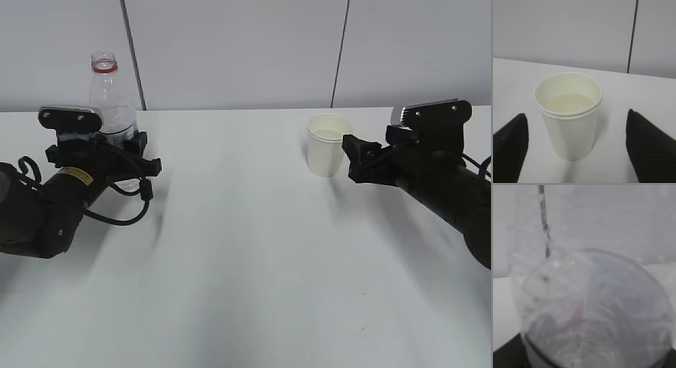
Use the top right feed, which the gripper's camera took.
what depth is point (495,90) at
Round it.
~35 centimetres.
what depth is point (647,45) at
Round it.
~36 centimetres.
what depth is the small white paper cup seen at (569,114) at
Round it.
~17 centimetres.
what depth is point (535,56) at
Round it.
~44 centimetres.
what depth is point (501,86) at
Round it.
~36 centimetres.
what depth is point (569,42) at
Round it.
~40 centimetres.
